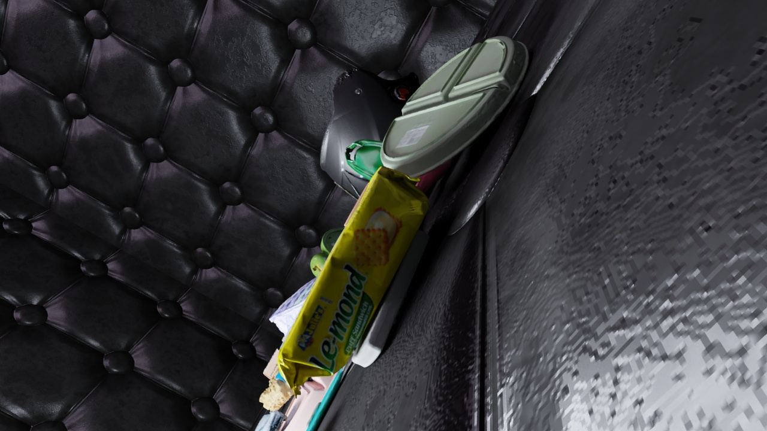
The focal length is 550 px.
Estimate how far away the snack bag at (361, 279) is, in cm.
58.4
